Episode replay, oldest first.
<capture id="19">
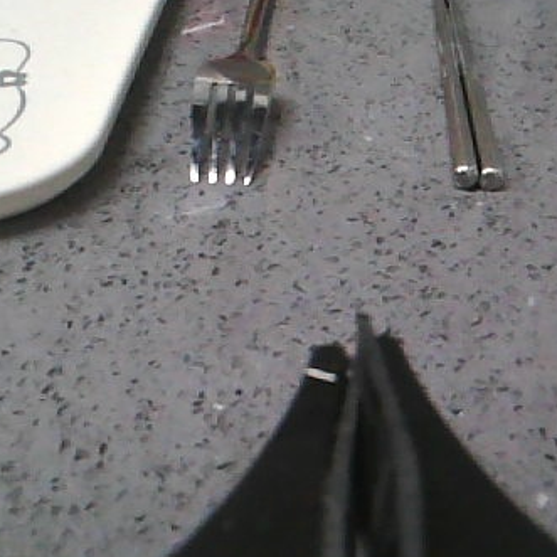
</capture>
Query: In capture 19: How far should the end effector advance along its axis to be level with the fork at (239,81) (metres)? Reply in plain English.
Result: About 0.141 metres.
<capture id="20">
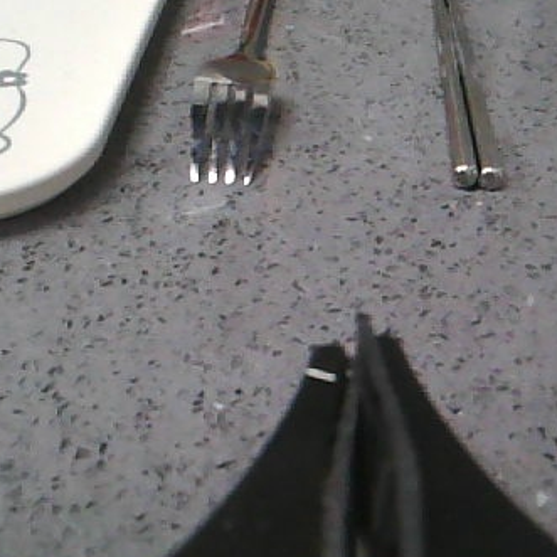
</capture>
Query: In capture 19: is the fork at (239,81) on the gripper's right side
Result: no
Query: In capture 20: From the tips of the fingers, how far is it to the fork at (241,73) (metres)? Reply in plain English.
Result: 0.152 metres away.
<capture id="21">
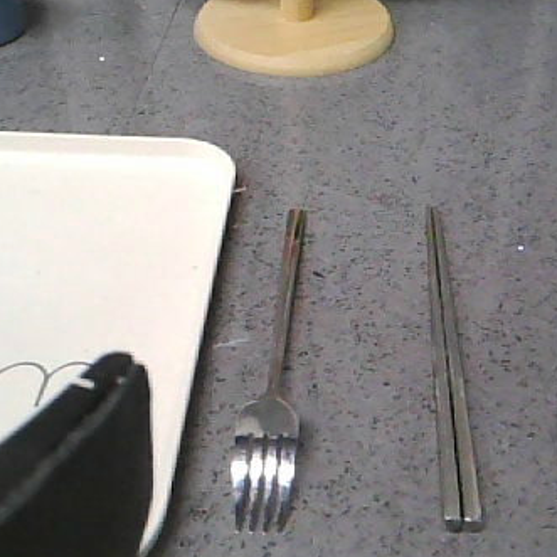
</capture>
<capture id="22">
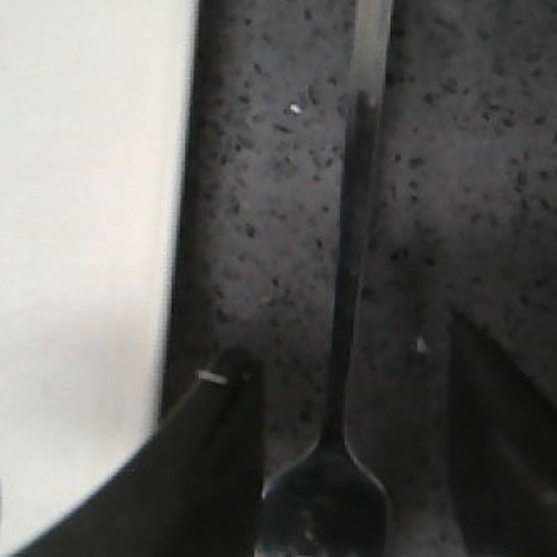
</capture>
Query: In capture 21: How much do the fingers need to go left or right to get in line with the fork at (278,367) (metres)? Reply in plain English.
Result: Best guess: 0.033 metres left.
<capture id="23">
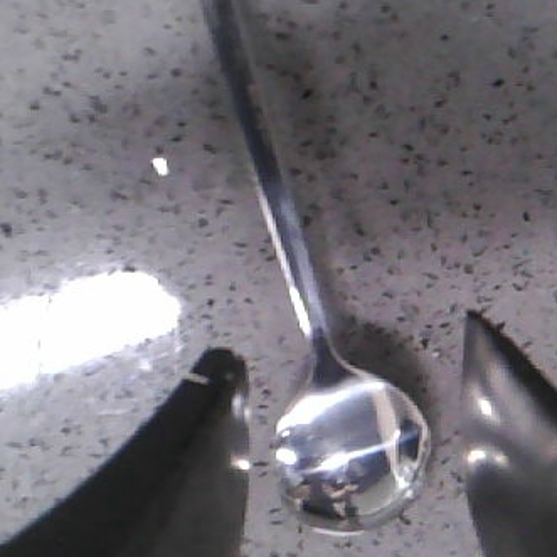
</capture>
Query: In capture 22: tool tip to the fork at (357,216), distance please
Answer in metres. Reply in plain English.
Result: I'd put it at 0.056 metres.
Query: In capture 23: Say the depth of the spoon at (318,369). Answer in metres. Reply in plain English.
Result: The camera is 0.192 metres from the spoon at (318,369).
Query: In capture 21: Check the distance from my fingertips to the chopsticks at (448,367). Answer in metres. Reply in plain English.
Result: Roughly 0.249 metres.
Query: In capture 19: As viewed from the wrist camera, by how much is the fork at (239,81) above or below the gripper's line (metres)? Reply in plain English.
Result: 0.012 metres up relative to the gripper axis.
